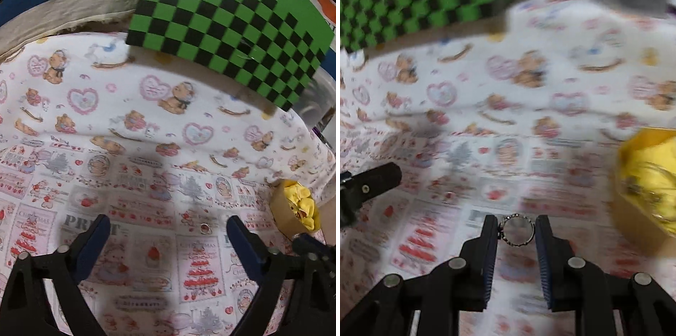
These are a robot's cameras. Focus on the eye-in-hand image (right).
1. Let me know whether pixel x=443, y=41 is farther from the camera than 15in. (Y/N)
N
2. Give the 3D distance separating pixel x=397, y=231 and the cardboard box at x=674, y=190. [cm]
approx. 26.2cm
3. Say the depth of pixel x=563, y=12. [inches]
approx. 5.2in
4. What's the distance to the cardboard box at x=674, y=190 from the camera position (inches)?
approx. 6.2in
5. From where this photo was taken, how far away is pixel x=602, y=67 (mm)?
approx. 161mm
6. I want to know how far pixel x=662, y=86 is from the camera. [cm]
approx. 15.3cm
